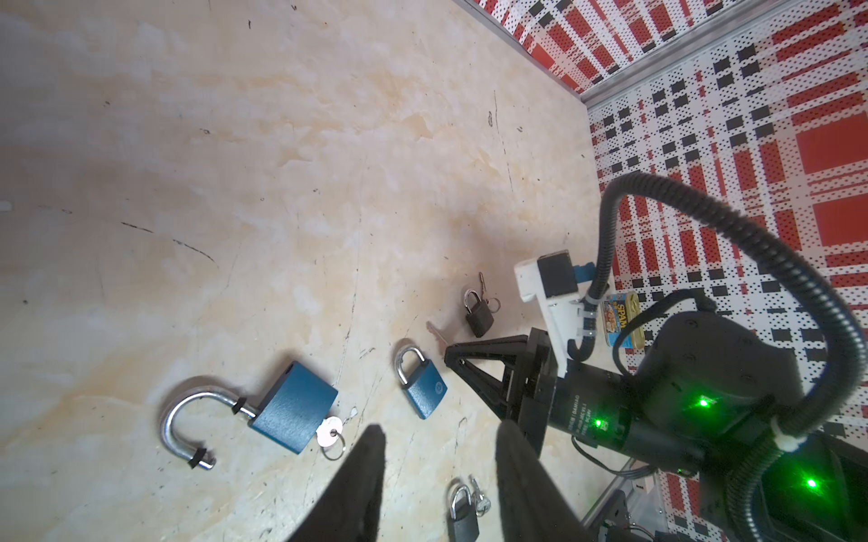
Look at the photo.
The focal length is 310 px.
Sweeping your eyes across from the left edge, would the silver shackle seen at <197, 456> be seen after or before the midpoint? Before.
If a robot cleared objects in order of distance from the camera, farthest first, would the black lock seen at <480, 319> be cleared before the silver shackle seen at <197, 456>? Yes.
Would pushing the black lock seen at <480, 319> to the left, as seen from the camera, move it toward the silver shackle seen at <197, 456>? Yes.
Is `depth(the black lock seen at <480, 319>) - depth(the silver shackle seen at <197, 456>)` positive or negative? Positive.
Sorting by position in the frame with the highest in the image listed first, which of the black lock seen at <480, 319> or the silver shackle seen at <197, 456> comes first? The black lock.
